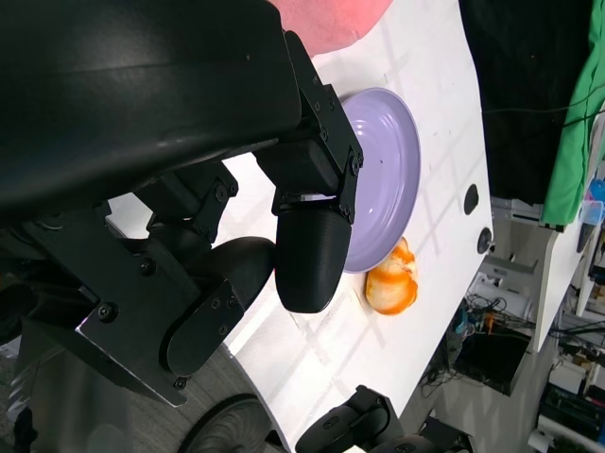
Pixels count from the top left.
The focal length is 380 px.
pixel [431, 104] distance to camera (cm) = 50
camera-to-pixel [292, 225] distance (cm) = 13
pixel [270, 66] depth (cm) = 9
